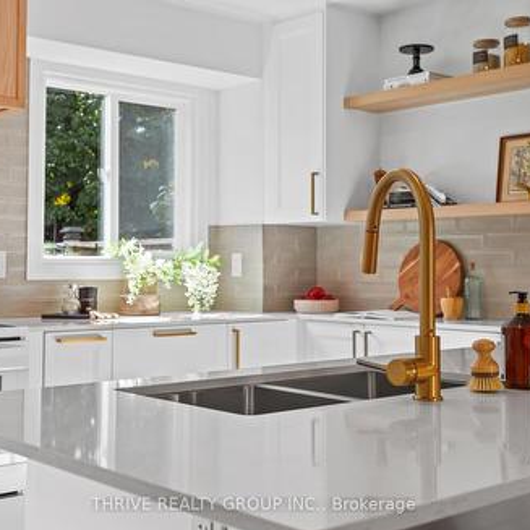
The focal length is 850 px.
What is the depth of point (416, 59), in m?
4.31
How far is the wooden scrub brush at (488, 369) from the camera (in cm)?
160.0
